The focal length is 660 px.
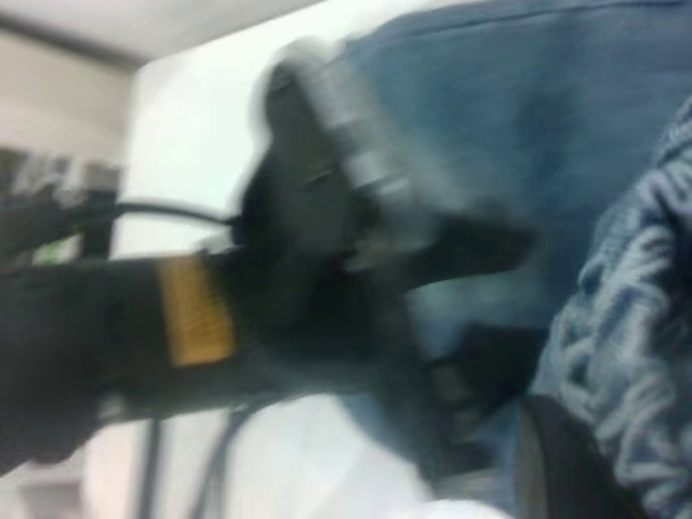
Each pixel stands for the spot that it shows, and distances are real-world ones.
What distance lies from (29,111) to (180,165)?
0.330 metres

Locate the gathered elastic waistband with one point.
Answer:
(638, 314)

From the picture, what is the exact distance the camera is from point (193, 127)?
0.651 meters

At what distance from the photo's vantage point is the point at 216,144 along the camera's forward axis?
1.962 feet

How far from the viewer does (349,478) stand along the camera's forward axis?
0.397m

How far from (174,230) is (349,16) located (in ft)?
1.067

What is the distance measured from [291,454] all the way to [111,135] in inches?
25.18

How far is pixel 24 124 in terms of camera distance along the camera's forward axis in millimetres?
893

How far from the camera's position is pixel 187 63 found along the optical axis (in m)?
0.676

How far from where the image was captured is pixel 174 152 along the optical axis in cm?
68.9

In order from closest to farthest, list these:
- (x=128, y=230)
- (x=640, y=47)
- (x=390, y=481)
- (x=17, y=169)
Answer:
(x=640, y=47)
(x=390, y=481)
(x=128, y=230)
(x=17, y=169)

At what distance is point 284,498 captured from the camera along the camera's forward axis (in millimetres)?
459

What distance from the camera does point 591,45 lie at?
10.42 inches

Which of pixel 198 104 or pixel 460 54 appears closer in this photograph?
pixel 460 54

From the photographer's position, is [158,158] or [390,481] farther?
[158,158]

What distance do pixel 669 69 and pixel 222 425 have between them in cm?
43.0

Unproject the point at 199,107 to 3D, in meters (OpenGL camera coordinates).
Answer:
(-0.136, 0.154, -0.641)

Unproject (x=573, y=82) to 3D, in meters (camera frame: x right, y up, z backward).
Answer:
(0.095, 0.075, -0.270)
